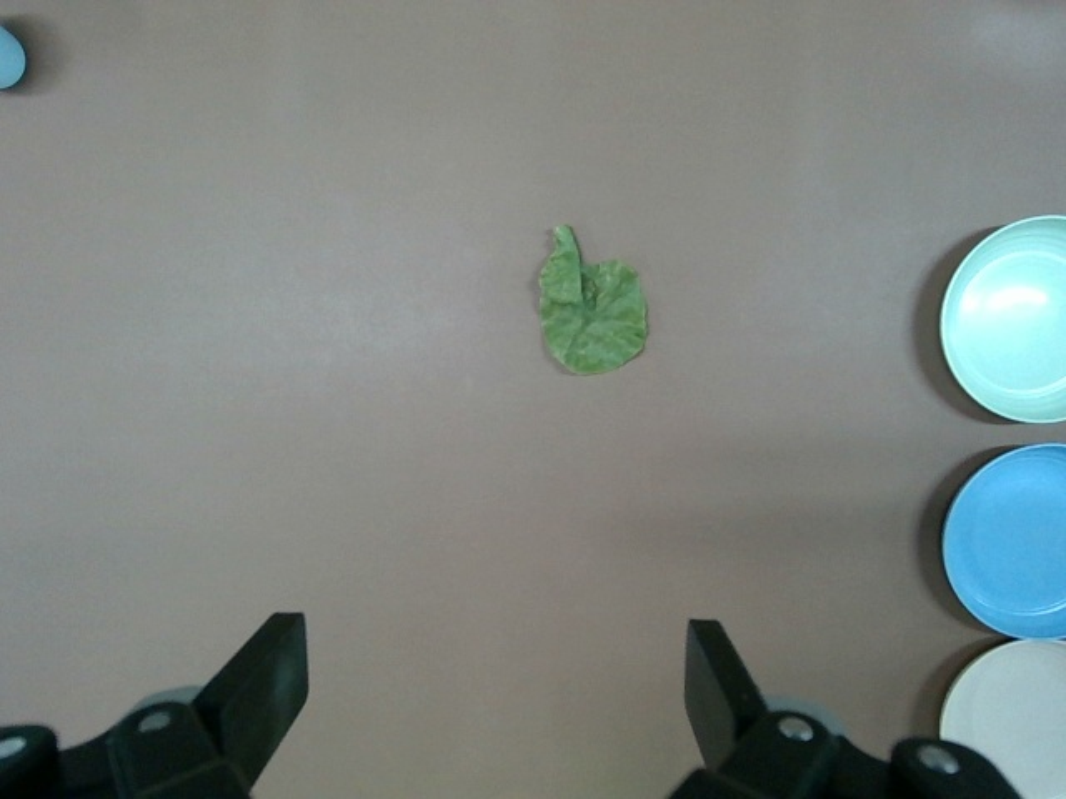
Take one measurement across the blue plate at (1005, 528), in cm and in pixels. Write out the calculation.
Physical size ≈ 17.9 cm
Edges: (1004, 455), (1004, 633)
Size in pixels = 633 − 455 = 178 px
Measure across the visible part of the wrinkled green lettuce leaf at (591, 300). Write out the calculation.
Physical size ≈ 10.4 cm
Edges: (540, 300), (645, 300)
Size in pixels = 645 − 540 = 105 px
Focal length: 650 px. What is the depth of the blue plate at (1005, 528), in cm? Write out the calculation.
Distance from the camera = focal length × physical size ÷ size in pixels = 650 × 17.9 ÷ 178 = 65.4 cm
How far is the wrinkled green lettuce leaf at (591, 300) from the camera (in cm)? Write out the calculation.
Distance from the camera = focal length × physical size ÷ size in pixels = 650 × 10.4 ÷ 105 = 64.4 cm
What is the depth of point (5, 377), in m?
0.67
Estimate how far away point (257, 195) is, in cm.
65.0
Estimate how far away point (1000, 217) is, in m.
0.64
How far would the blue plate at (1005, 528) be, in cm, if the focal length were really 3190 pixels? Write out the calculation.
Distance from the camera = focal length × physical size ÷ size in pixels = 3190 × 17.9 ÷ 178 = 320.8 cm
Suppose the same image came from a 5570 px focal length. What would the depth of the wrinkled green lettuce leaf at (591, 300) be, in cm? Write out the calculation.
Distance from the camera = focal length × physical size ÷ size in pixels = 5570 × 10.4 ÷ 105 = 551.7 cm
